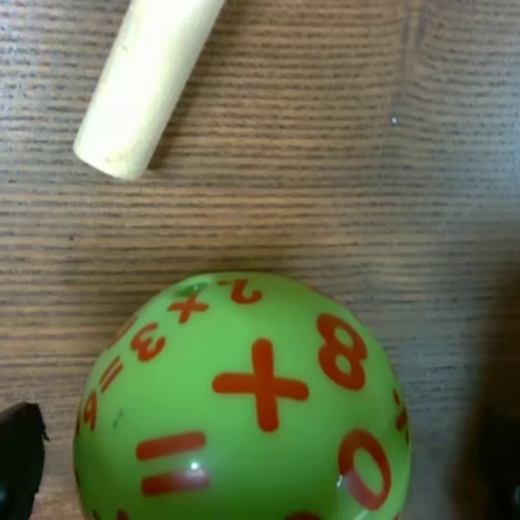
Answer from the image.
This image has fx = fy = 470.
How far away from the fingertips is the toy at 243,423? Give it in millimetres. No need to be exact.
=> ~28 mm
